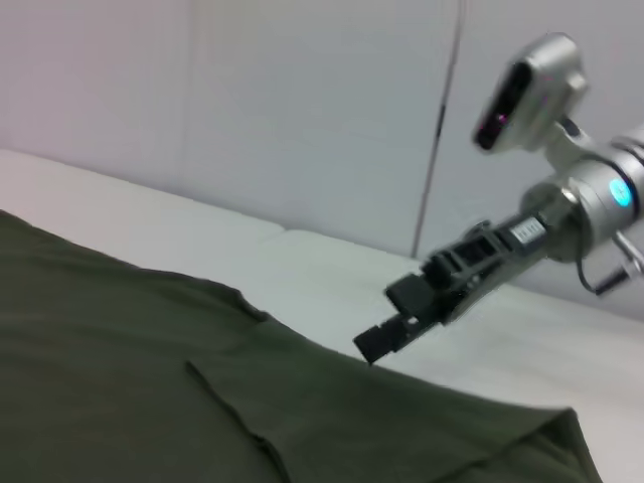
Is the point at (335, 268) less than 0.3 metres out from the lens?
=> no
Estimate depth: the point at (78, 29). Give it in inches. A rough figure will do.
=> Around 39 inches.
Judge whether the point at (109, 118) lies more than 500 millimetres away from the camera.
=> yes
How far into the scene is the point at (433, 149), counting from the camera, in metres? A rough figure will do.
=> It's about 0.81 metres away.
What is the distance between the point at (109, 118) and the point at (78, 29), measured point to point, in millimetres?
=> Looks like 143 millimetres.
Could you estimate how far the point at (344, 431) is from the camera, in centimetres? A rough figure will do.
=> Roughly 40 centimetres from the viewpoint.
